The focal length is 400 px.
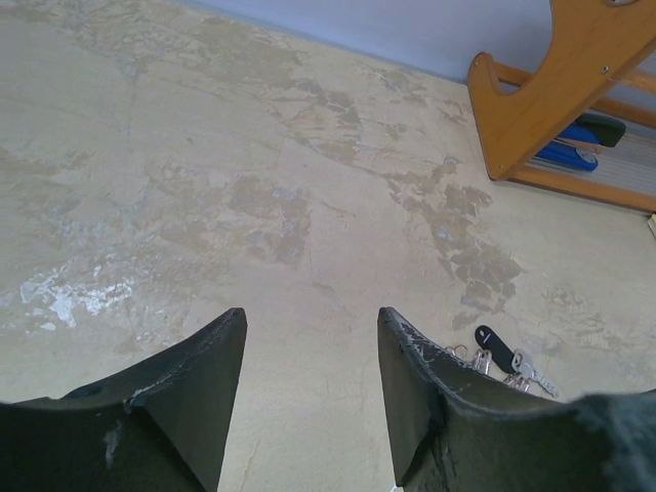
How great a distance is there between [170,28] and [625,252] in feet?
1.888

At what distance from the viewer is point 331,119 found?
0.423 metres

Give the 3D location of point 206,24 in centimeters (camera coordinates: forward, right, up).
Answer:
(43.1, -13.8, 24.6)

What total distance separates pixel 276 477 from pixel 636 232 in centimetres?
51.2

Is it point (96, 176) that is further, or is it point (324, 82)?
point (324, 82)

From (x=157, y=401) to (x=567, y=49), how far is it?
17.47 inches

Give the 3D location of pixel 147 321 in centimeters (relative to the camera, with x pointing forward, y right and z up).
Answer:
(27.9, -13.1, -5.0)

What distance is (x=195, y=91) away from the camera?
38.4cm

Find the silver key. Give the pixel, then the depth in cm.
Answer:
(527, 367), 35.6 cm

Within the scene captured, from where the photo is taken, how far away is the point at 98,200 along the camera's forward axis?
0.307m

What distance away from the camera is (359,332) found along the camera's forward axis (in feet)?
1.065

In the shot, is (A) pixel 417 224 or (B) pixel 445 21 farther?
(B) pixel 445 21

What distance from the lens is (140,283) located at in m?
0.289

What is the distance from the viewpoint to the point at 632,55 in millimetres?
306

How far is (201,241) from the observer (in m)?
0.318

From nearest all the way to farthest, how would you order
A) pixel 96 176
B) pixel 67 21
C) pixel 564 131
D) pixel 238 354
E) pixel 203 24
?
pixel 238 354
pixel 96 176
pixel 67 21
pixel 203 24
pixel 564 131

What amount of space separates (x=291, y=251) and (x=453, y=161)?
0.230m

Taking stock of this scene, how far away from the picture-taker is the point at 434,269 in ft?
1.233
